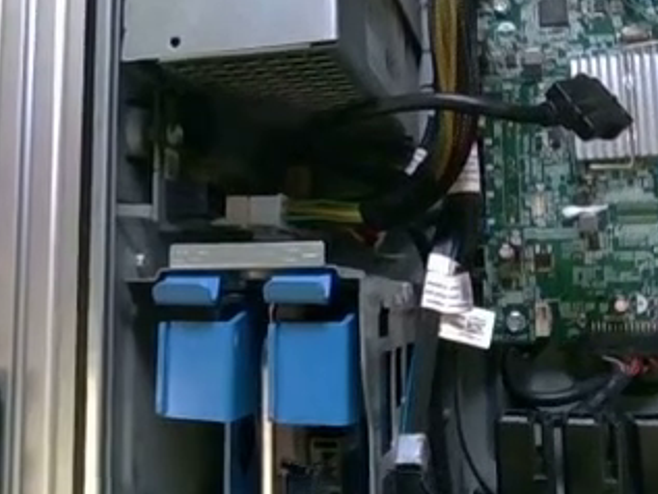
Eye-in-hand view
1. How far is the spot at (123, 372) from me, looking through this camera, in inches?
Looking through the camera, the spot at (123, 372) is about 8.9 inches away.
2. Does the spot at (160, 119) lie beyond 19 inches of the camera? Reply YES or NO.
NO
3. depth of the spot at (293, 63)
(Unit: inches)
Measured from the camera, the spot at (293, 63) is 9.0 inches away.
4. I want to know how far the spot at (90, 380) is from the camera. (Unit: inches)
The distance from the camera to the spot at (90, 380) is 8.5 inches.
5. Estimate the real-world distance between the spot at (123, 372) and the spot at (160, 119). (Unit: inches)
The vector from the spot at (123, 372) to the spot at (160, 119) has a length of 3.0 inches.
